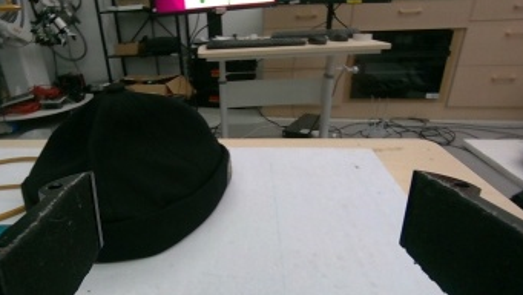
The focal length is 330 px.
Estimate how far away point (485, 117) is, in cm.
241.6
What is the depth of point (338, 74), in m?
2.432
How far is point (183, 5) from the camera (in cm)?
164.0
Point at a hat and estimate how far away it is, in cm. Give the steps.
Location: (137, 137)
Edges: (62, 123), (198, 224)
Size in the image = √((198 − 62)² + (224 − 123)²) = 169 px
True size ≈ 15.4 cm
Distance = focal length × true size ÷ size in the image = 330 × 15.4 ÷ 169 = 30.1 cm
